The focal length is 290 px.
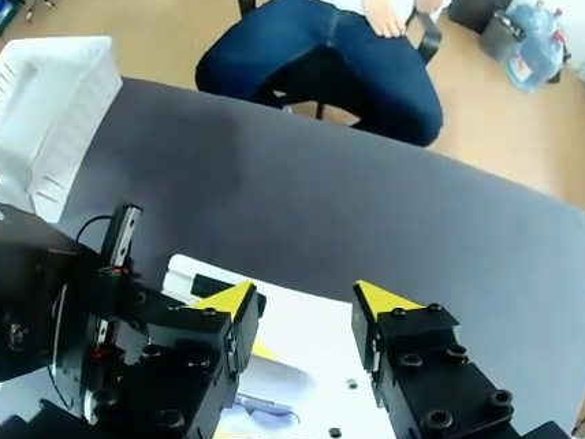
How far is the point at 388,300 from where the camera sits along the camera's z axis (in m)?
0.105

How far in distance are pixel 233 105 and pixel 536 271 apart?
1.452 ft

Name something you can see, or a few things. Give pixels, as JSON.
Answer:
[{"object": "white slatted box", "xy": [37, 103]}]

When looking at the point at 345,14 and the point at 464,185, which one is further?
the point at 345,14

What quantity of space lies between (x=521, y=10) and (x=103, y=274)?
7.272 ft

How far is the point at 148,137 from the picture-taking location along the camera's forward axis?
304mm

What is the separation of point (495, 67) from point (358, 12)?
131.0cm

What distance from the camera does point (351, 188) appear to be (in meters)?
0.296

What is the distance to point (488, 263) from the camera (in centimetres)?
27.9

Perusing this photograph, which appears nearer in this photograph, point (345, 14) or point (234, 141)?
point (234, 141)

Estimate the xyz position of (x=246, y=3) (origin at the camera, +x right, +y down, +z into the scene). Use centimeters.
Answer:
(-14.2, -59.3, 63.6)

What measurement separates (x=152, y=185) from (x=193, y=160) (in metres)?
0.054

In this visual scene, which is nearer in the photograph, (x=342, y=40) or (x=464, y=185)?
(x=464, y=185)

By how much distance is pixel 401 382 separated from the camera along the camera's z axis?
6.9 centimetres

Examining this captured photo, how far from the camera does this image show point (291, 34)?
634 mm

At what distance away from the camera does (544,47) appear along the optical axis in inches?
36.51

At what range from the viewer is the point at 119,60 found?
1228mm

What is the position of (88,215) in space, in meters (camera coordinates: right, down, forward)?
(-0.241, 0.004, 0.280)
